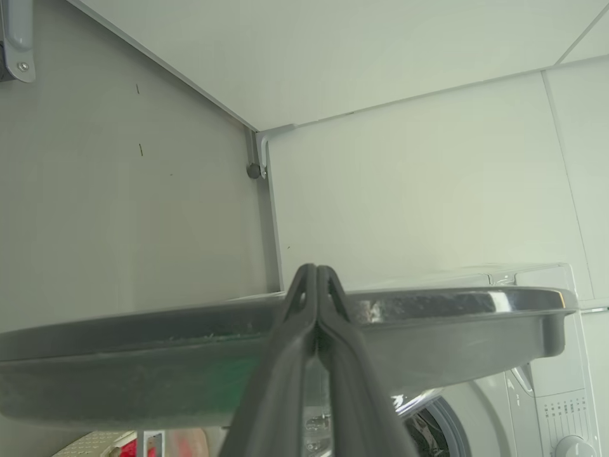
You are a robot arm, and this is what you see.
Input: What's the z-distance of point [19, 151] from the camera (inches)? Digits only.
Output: 21.5
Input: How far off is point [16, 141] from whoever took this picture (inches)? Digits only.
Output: 21.4
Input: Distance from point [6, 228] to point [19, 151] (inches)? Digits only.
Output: 5.7
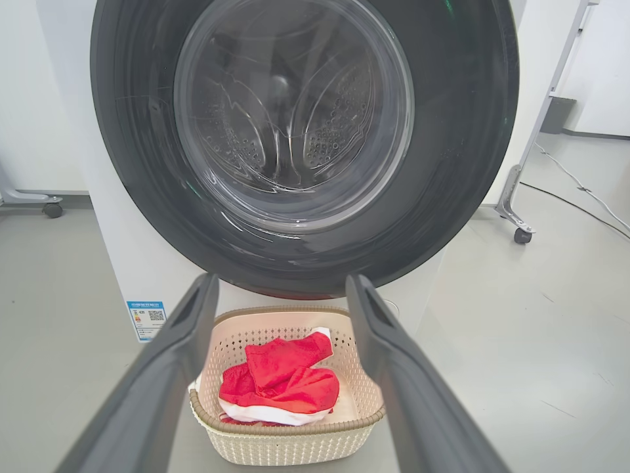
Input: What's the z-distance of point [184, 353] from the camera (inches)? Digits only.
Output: 3.0
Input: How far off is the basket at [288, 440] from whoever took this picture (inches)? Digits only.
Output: 15.5
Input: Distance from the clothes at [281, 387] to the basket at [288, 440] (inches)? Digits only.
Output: 3.8
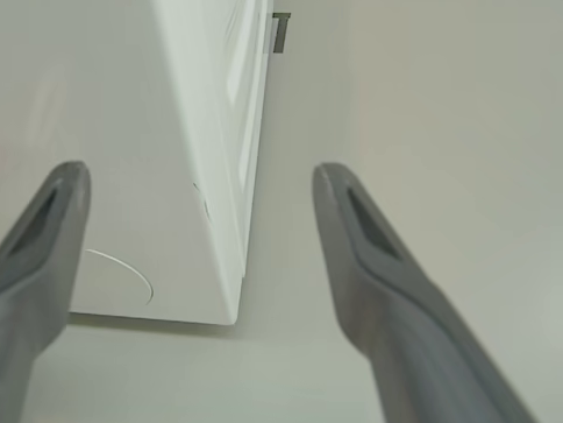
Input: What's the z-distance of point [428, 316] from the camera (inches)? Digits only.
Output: 3.5
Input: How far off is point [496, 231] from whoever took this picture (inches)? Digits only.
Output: 21.1
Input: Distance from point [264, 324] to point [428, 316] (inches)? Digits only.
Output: 15.7
